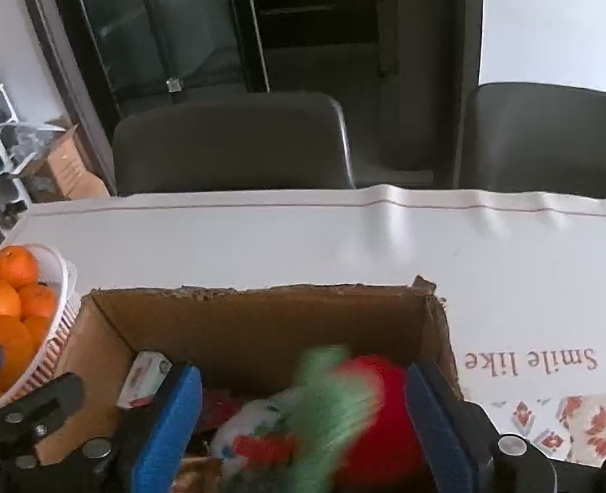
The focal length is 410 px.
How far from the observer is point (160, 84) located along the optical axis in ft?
4.71

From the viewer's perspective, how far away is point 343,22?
8.829 feet

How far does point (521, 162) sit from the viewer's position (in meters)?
0.53

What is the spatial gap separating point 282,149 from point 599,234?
44.3cm

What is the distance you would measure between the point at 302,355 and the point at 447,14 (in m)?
1.38

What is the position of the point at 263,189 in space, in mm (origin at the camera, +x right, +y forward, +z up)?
(-56, 569, 81)

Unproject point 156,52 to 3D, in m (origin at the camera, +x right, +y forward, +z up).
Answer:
(-0.548, 1.333, 0.734)

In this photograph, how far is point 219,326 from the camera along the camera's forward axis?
10.32 inches

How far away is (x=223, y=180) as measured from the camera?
1.886 feet

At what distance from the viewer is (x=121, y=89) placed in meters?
1.45

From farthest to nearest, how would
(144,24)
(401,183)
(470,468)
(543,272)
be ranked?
(401,183)
(144,24)
(543,272)
(470,468)

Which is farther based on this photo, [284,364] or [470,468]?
[284,364]

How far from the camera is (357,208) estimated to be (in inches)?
20.09

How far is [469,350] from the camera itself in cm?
35.0

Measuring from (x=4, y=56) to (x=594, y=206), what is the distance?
197.2 cm

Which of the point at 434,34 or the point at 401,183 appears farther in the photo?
the point at 401,183

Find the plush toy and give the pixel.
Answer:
[348,427]

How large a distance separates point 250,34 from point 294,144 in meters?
0.94
